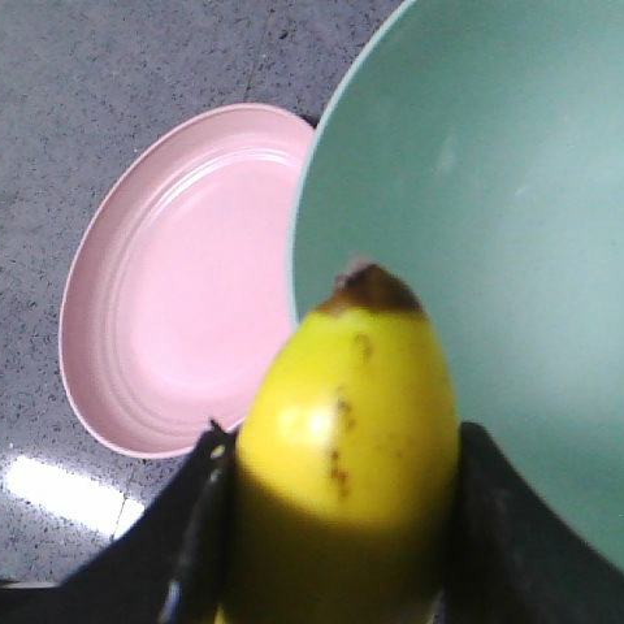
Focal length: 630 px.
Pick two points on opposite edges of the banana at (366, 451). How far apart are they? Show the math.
Actual size ≈ 3.3 cm
Edge pixels: (239, 437), (457, 461)
Size in the image = sqrt((457 - 239)^2 + (461 - 437)^2) = 219 px
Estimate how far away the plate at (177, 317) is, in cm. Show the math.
Actual size ≈ 19.7 cm
Edge pixels: (162, 456), (197, 116)
Size in the image = sqrt((197 - 162)^2 + (456 - 116)^2) = 342 px
Distance from the camera = focal length * actual size / size in the image = 630 * 19.7 / 342 = 36.3 cm
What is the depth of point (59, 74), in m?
0.564
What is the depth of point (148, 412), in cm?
34.3
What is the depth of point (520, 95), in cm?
23.9
